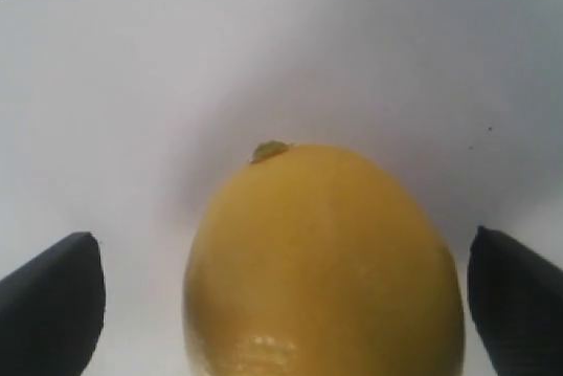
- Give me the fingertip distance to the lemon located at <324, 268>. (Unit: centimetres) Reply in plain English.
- 3 cm, roughly.
